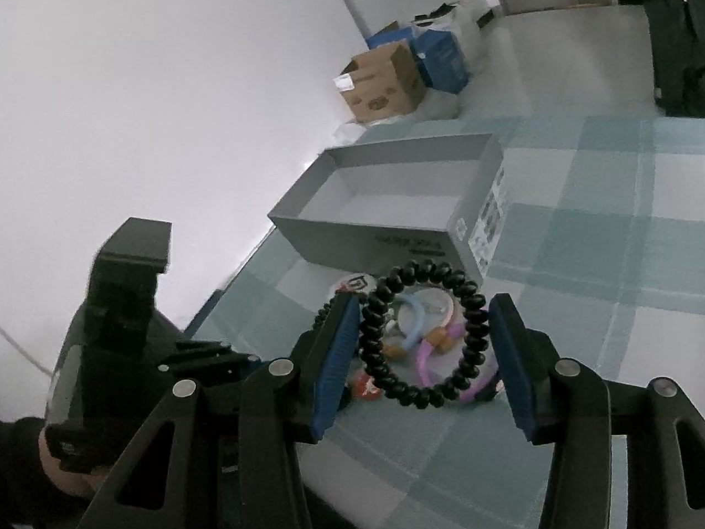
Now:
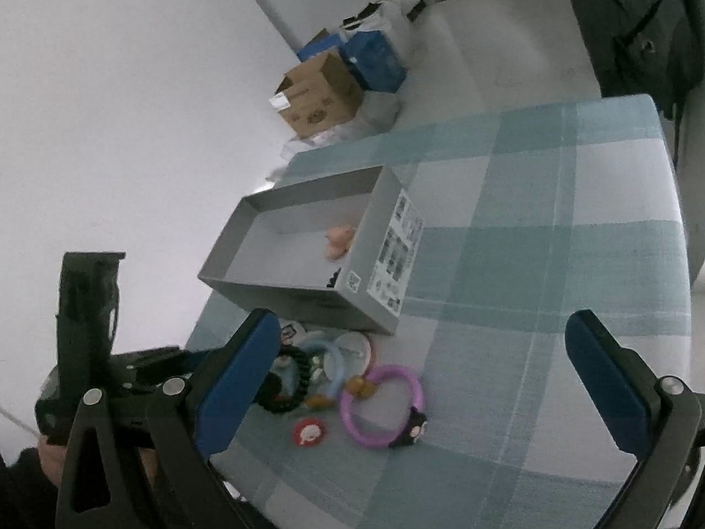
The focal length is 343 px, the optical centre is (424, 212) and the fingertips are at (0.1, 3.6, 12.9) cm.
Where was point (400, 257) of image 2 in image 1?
[494, 221]
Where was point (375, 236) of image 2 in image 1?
[480, 194]
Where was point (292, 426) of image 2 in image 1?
[353, 377]
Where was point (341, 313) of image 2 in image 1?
[436, 262]
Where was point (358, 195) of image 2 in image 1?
[449, 161]
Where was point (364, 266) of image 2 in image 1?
[470, 217]
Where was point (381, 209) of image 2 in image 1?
[487, 171]
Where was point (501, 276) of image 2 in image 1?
[585, 252]
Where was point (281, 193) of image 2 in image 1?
[368, 149]
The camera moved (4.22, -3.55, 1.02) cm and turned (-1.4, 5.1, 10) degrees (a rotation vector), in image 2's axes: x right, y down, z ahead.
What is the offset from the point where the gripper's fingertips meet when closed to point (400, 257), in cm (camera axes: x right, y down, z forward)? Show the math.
Same point in image 1: (494, 221)
Lens distortion: small
Corrected for the turn = (494, 221) rotated by (1.4, -5.1, -10) degrees = (463, 203)
Parallax in x = 463 − 400 = 63 px
Pixels from centre = 463 − 424 = 39 px
Depth = (focal length × move right − pixels from centre × move ahead) ÷ parallax = (343 × 4.22 − 39 × 1.02) ÷ 63 = (1447.46 − 39.78) ÷ 63 = 1407.68 ÷ 63 = 22.3 cm
Right of the camera = (x − centre x) × depth ÷ focal length = (400 − 424) × 22.3 ÷ 343 = -1.6 cm
Down from the camera = (y − centre y) × depth ÷ focal length = (257 − 212) × 22.3 ÷ 343 = 2.9 cm
From the fingertips = (right, down, depth) − fingertips = (-1.6, 2.9, 22.3) − (0.1, 3.6, 12.9) = (-1.7, -0.7, 9.4) cm
Is that point where the fingertips would close? no
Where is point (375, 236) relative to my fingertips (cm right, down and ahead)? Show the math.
Same point in image 1: (480, 194)
Lens distortion: small
Corrected for the turn = (480, 194) rotated by (1.4, -5.1, -10) degrees = (445, 179)
Parallax in x = 445 − 375 = 70 px
Pixels from centre = 445 − 424 = 21 px
Depth = (focal length × move right − pixels from centre × move ahead) ÷ parallax = (343 × 4.22 − 21 × 1.02) ÷ 70 = (1447.46 − 21.42) ÷ 70 = 1426.04 ÷ 70 = 20.4 cm
Right of the camera = (x − centre x) × depth ÷ focal length = (375 − 424) × 20.4 ÷ 343 = -2.9 cm
Down from the camera = (y − centre y) × depth ÷ focal length = (236 − 212) × 20.4 ÷ 343 = 1.4 cm
From the fingertips = (right, down, depth) − fingertips = (-2.9, 1.4, 20.4) − (0.1, 3.6, 12.9) = (-3.0, -2.2, 7.5) cm
Is that point where the fingertips would close? no
